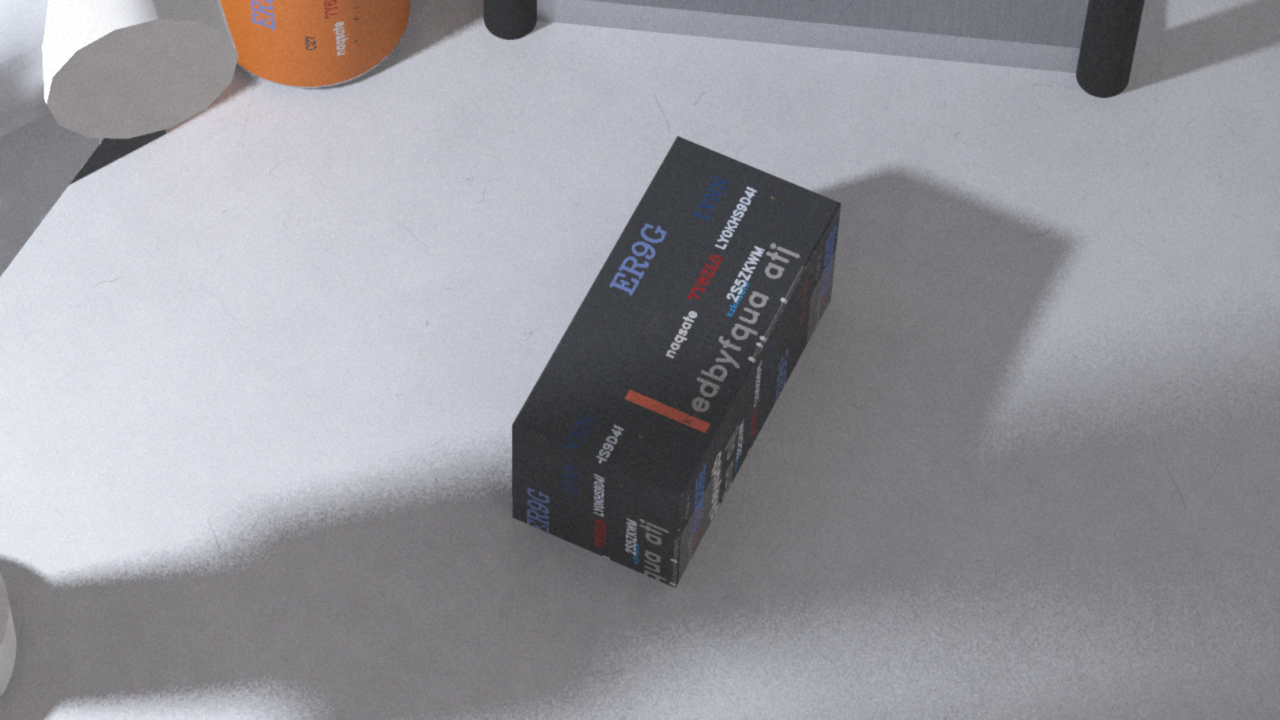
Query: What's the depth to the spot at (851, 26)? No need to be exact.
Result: 1.7 m.
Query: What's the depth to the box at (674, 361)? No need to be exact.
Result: 1.6 m.
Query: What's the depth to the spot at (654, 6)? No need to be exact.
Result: 1.7 m.
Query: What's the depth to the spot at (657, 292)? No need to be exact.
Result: 1.6 m.
